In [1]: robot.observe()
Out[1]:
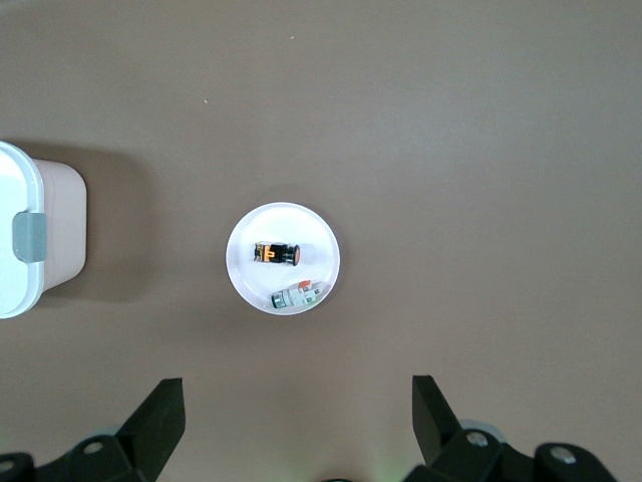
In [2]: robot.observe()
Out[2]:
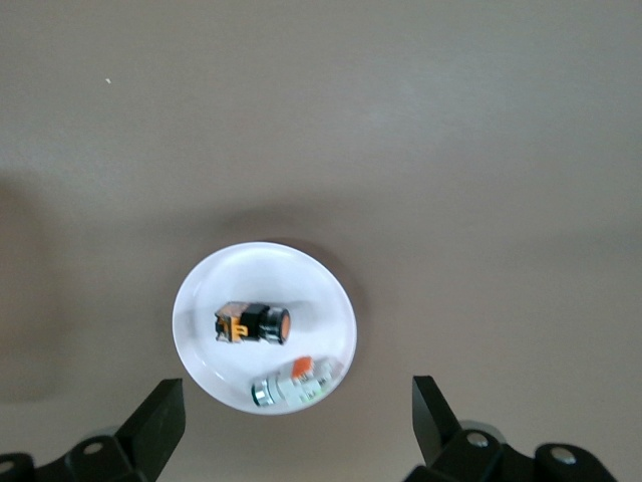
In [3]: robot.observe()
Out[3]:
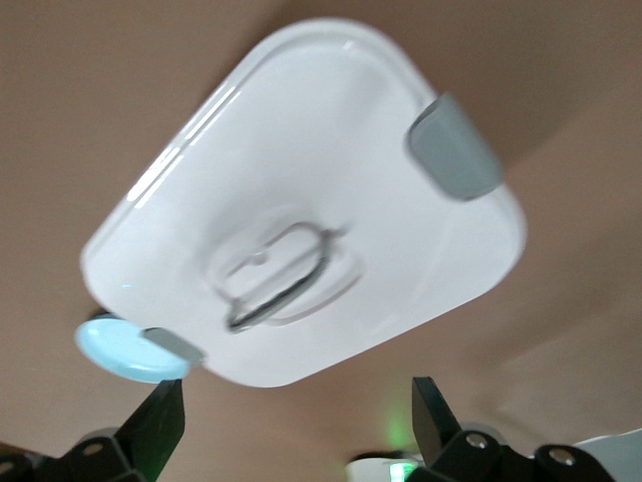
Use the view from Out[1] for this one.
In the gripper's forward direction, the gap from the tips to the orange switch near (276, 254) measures 0.443 meters.
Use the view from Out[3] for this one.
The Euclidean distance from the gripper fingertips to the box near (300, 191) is 0.129 meters.
